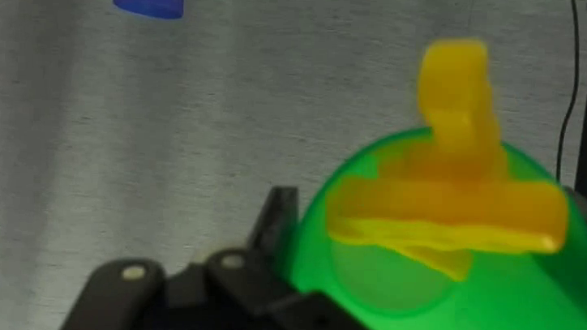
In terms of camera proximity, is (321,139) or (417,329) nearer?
(417,329)

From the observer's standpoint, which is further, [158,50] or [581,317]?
[158,50]

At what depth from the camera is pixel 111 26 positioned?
1.385m

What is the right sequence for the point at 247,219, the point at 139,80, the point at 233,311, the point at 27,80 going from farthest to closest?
the point at 27,80, the point at 139,80, the point at 247,219, the point at 233,311

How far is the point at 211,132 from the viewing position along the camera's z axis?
1309 millimetres

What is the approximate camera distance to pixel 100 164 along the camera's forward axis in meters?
1.414

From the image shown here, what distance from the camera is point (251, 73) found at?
126.7 cm

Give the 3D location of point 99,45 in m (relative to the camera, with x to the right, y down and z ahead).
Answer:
(-0.458, -0.282, 1.400)

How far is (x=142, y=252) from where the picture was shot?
138.0 cm

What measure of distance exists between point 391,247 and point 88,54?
139.5cm

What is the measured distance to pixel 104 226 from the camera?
1415 millimetres

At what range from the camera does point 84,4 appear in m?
1.405

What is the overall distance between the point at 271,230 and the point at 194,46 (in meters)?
1.229

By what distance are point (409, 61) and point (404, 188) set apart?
3.423ft

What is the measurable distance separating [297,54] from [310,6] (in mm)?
103

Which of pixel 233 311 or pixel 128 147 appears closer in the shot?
pixel 233 311

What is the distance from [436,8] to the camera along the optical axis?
1.116m

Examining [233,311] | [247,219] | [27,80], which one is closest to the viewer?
[233,311]

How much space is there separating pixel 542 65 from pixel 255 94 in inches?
22.43

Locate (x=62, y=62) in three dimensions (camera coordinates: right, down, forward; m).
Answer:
(-0.559, -0.248, 1.437)

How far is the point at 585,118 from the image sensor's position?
65.4 centimetres

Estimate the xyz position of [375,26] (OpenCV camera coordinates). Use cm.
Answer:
(16.3, -27.4, 116.0)

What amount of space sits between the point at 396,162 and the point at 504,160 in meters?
0.025
